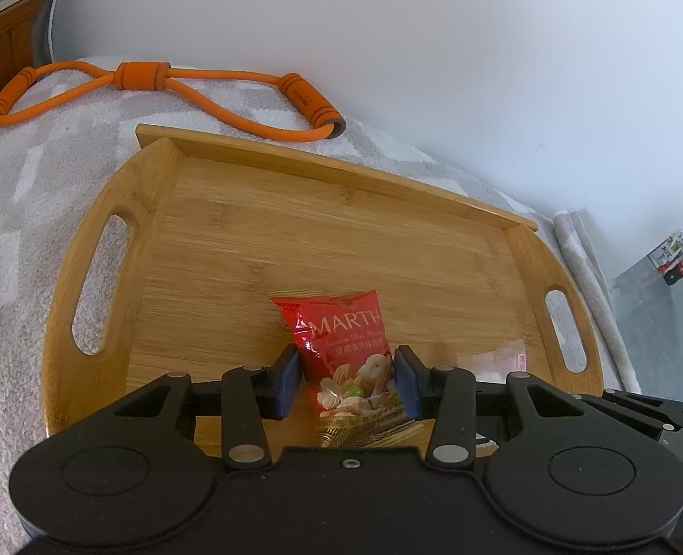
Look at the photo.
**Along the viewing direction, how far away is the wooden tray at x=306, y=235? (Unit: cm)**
~22.8 cm

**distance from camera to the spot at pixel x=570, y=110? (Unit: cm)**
~32.2 cm

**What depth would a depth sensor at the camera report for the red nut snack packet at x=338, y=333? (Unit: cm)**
~14.9 cm

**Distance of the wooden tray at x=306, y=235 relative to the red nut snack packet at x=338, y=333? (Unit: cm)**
~9.6 cm

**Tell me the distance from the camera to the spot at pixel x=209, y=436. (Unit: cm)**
~13.7 cm

